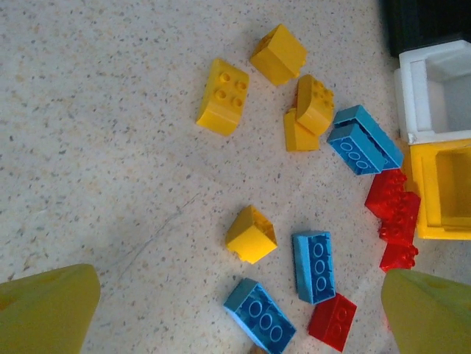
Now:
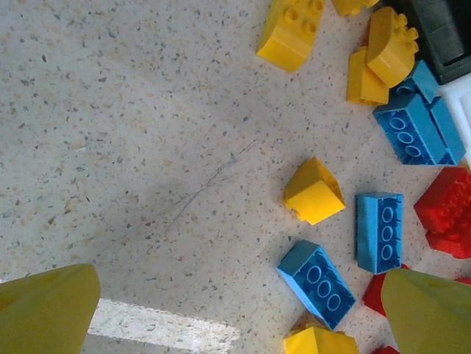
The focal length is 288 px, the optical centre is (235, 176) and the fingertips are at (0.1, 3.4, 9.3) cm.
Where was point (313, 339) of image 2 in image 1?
out of view
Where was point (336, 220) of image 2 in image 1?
[276, 258]
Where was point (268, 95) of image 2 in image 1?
[207, 155]
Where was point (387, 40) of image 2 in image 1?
[309, 102]
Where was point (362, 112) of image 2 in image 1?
[291, 164]
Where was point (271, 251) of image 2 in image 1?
[218, 291]
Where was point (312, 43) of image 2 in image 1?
[241, 113]
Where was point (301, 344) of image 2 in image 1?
out of view
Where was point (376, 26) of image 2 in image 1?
[301, 91]
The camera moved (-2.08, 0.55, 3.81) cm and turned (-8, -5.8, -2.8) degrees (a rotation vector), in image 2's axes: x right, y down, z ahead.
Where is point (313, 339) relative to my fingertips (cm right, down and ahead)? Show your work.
In image 1: out of view, so can't triangulate
Depth by eye ≈ 20.3 cm
Right of the camera ≈ 5.6 cm
Down from the camera ≈ 11.6 cm
Offset = (right, down, depth) - fingertips = (5.6, 11.6, 20.3) - (0.1, 3.4, 9.3) = (5.5, 8.2, 11.0) cm
Between the fingers? no
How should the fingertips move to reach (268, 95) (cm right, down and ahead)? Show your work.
In image 1: (207, 155)
Lens distortion: small
Without the rotation = (207, 155) rotated by (8, 5.8, 2.8) degrees = (238, 113)
Shift in x = 238 - 268 = -30 px
Pixels from centre = 238 - 235 = 3 px
Depth = (focal length * move right - pixels from centre * move ahead) / shift = (288 * (-2.08) - 3 * 3.81) / (-30) = (-599.04 - 11.43) / (-30) = -610.47 / (-30) = 20.3 cm
Right of the camera = (x - centre x) * depth / focal length = (268 - 235) * 20.3 / 288 = 2.3 cm
Down from the camera = (y - centre y) * depth / focal length = (95 - 176) * 20.3 / 288 = -5.7 cm
Offset = (right, down, depth) - fingertips = (2.3, -5.7, 20.3) - (0.1, 3.4, 9.3) = (2.2, -9.1, 11.0) cm
Between the fingers? no
